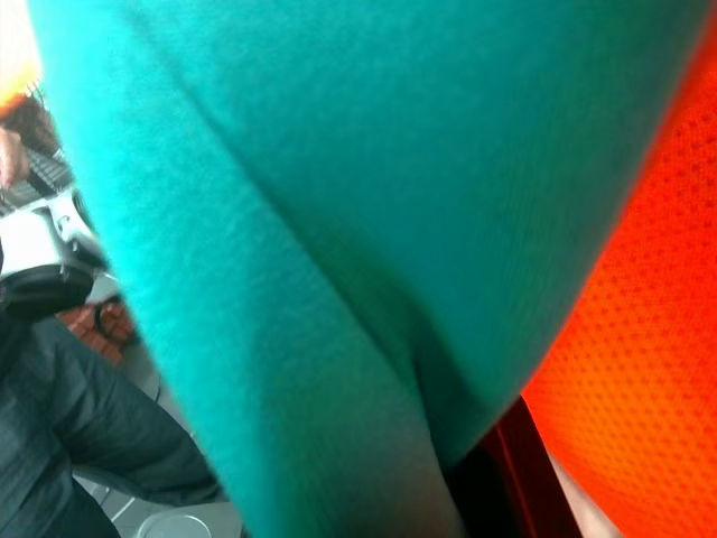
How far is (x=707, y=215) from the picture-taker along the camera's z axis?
0.141 m

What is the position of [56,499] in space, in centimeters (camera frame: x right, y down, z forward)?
(-41.6, 32.5, 61.3)

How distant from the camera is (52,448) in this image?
2.032 feet

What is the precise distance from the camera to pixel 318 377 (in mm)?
52

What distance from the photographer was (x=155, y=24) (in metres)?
0.040

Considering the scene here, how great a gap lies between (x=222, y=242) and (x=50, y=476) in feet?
2.476

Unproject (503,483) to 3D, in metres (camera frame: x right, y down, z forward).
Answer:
(0.022, 0.031, 0.063)

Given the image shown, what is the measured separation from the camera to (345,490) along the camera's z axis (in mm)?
54

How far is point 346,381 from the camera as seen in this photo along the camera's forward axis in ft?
0.177

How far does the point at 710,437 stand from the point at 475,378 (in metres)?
0.163

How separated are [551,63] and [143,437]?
873 mm

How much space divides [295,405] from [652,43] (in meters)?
0.070

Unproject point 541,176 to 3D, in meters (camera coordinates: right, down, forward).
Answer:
(0.027, -0.013, 0.062)

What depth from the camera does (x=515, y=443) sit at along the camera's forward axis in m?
0.065

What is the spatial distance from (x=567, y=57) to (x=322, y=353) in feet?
0.159

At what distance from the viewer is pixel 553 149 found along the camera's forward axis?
6.3cm

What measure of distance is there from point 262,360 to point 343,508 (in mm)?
22

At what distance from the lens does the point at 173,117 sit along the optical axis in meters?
0.043
